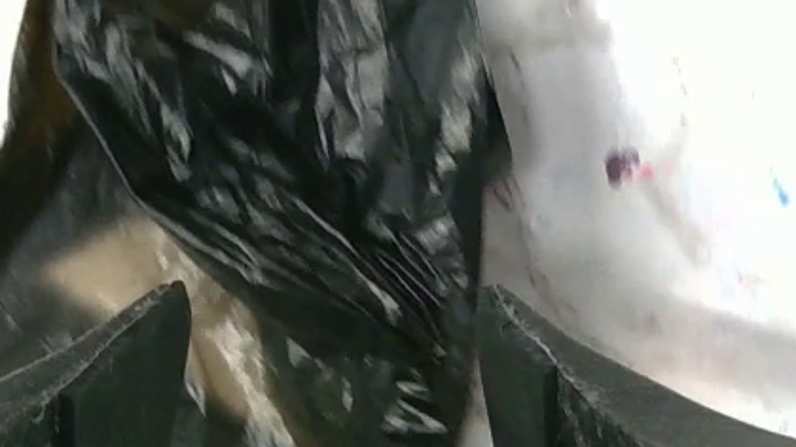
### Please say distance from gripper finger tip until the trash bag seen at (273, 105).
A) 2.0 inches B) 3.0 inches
B

